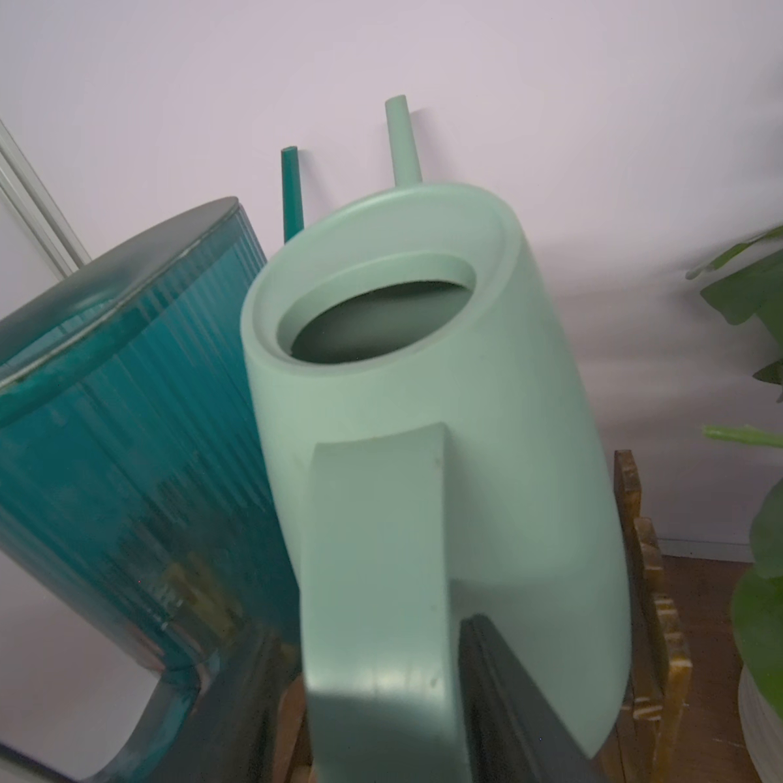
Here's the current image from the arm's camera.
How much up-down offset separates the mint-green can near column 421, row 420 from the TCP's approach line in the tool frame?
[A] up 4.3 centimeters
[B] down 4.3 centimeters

A

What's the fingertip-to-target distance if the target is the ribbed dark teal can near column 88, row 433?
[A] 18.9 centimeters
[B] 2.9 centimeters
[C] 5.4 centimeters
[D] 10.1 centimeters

D

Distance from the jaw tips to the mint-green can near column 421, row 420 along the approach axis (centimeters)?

1.6 centimeters

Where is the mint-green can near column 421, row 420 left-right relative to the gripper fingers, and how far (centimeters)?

right 1.4 centimeters

